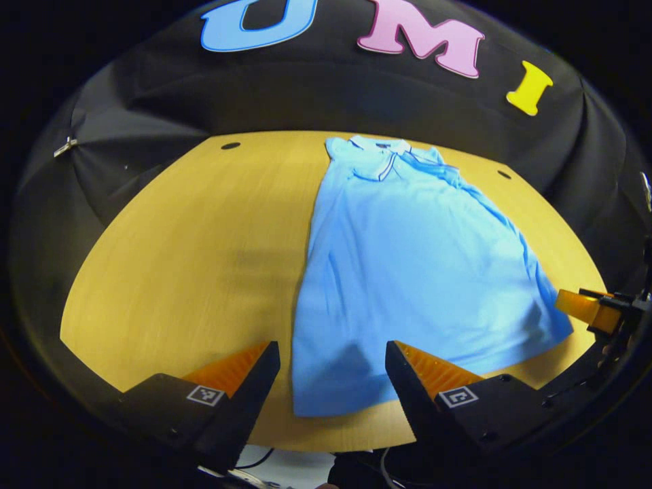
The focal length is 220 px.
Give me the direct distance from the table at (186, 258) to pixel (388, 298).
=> 0.24 metres
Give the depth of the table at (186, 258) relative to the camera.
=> 0.23 metres
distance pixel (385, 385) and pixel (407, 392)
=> 0.07 metres
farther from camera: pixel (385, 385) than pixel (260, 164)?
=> No
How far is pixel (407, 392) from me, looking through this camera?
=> 0.08 metres
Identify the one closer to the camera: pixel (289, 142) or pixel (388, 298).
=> Pixel (388, 298)
